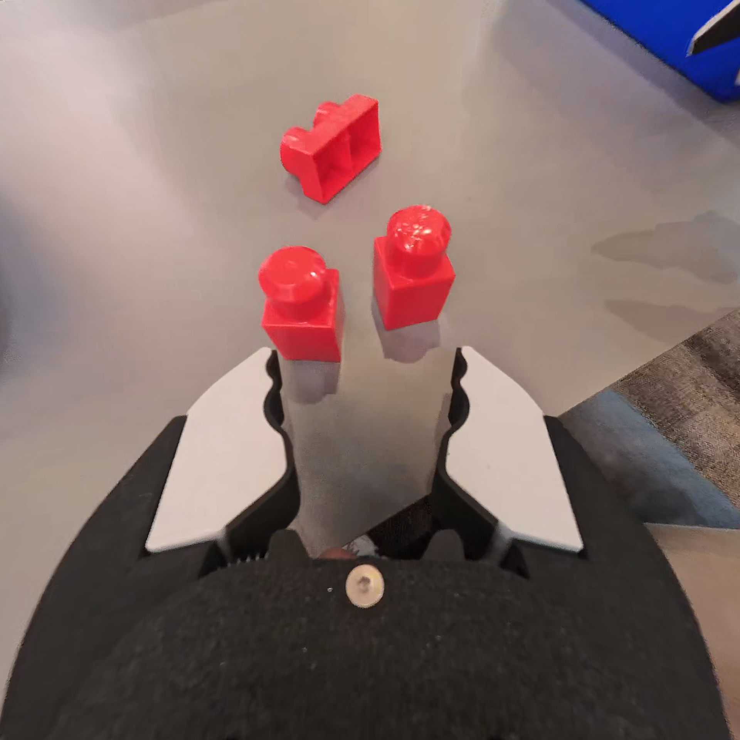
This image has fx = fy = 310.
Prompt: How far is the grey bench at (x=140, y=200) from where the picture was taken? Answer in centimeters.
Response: 21 cm

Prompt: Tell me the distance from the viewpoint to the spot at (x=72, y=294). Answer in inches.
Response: 7 in

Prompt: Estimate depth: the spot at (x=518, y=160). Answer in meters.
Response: 0.22 m

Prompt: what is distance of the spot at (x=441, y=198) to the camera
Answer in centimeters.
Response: 21 cm

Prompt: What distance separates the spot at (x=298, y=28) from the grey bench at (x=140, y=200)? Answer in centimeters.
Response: 23 cm

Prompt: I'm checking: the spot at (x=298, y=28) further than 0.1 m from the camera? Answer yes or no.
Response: yes

